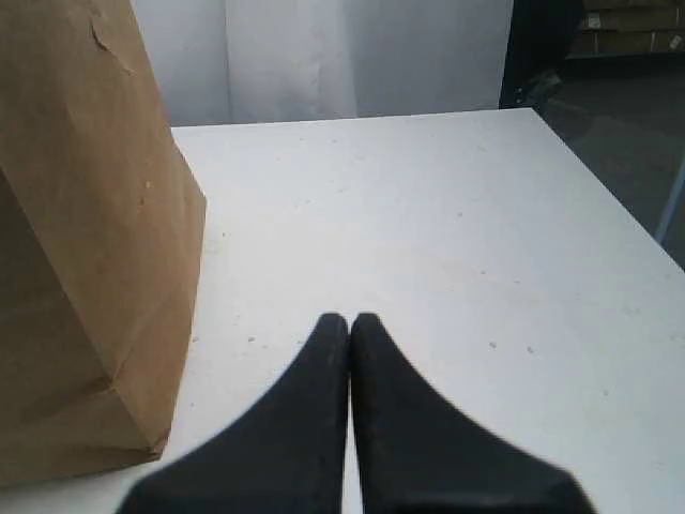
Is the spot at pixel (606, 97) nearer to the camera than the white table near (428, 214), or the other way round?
I'd say the white table near (428, 214).
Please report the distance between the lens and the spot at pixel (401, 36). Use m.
About 0.810 metres from the camera.
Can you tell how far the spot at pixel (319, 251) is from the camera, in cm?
It's roughly 44.1 centimetres from the lens.
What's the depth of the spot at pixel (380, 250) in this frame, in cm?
It's roughly 44.0 centimetres from the lens.
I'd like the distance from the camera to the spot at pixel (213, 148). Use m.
The spot at pixel (213, 148) sits about 0.611 metres away.
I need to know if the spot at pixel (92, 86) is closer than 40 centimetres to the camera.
yes
